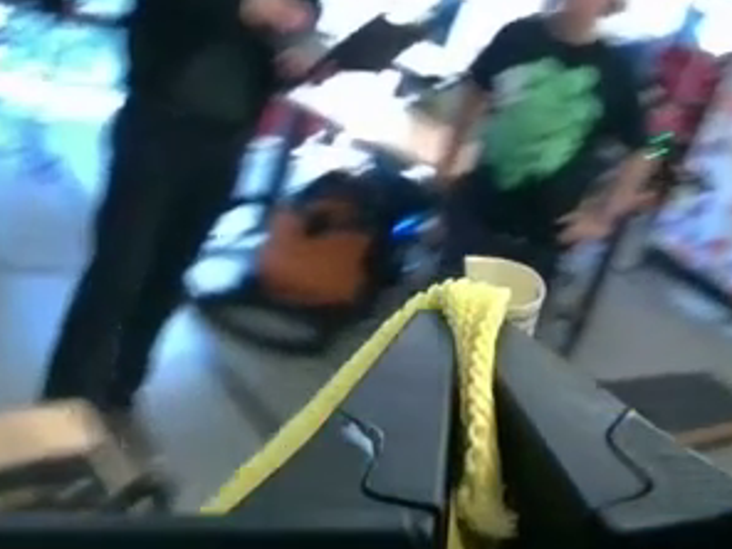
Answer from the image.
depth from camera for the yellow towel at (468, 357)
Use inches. The camera is 3.7 inches from the yellow towel at (468, 357).
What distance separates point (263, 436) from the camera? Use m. It's 2.541 meters away.
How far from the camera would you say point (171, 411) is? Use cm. I'd estimate 251.9 centimeters.
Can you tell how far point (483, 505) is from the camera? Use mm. About 85 millimeters from the camera.
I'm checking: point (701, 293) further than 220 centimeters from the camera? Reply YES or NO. YES
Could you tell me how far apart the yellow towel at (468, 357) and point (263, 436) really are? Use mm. That's roughly 2517 millimeters.
